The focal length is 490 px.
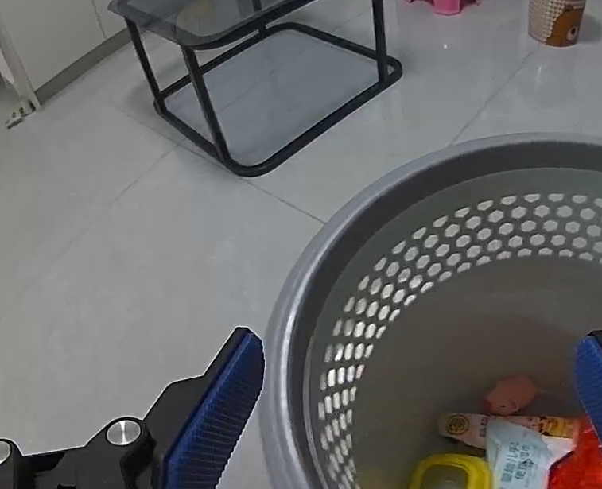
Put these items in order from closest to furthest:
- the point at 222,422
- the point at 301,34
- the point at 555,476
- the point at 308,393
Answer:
1. the point at 222,422
2. the point at 308,393
3. the point at 555,476
4. the point at 301,34

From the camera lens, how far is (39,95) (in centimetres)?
189.3

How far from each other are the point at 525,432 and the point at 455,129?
3.663 ft

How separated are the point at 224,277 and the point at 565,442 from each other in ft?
3.021

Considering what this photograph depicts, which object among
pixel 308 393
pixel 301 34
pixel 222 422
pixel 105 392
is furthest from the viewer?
pixel 301 34

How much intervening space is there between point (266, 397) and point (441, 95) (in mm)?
1415

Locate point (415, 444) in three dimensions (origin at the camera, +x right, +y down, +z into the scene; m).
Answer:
(0.084, 0.161, 0.358)

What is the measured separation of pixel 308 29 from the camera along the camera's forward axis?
5.940ft

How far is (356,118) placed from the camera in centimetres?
142.2

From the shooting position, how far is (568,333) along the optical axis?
0.316 metres

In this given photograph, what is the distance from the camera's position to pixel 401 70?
154.0 centimetres

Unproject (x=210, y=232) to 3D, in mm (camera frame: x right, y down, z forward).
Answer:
(-236, -28, 1251)

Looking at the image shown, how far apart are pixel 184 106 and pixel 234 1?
0.554 m

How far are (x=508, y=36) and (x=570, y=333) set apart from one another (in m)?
1.625

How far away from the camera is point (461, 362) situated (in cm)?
35.2

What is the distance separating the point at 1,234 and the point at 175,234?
72.2cm

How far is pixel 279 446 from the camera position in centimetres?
16.9

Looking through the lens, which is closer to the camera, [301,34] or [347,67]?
[347,67]

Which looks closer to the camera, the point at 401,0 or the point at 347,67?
the point at 347,67

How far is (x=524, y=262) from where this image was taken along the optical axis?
296mm

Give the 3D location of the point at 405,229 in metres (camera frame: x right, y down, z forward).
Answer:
(0.056, -0.008, 0.257)

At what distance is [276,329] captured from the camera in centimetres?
20.0
